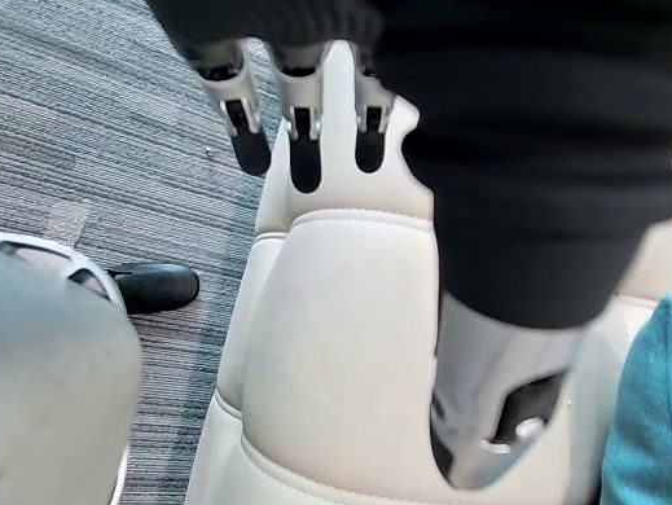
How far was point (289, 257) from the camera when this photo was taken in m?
0.36

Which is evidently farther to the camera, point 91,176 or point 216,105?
point 91,176

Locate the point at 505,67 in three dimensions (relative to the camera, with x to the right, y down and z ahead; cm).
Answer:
(2.1, -2.3, 4.9)

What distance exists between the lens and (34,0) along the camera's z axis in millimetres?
574

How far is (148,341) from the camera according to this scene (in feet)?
1.86

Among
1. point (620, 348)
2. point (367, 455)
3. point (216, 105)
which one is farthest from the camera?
point (620, 348)

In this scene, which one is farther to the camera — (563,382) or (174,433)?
(174,433)

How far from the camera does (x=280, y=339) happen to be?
1.064 ft

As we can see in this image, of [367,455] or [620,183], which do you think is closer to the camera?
[620,183]

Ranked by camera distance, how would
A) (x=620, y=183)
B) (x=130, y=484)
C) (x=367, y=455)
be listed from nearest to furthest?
(x=620, y=183)
(x=367, y=455)
(x=130, y=484)

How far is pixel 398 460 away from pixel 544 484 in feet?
0.38

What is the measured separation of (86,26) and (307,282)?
0.57 metres

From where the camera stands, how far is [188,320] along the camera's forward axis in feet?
1.94

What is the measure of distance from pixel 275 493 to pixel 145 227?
44.0 centimetres

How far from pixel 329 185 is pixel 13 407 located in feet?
0.80

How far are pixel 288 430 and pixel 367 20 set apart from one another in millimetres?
282

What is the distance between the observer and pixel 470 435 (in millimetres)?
77

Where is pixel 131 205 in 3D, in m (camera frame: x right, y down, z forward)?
(-0.299, -0.070, 0.581)

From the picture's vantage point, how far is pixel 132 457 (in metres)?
0.55

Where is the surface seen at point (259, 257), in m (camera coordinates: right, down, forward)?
(-0.095, 0.005, 0.491)

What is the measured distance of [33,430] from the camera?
15.3 centimetres

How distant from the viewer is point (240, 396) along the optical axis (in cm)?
40.6

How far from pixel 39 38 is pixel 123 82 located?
0.12 metres
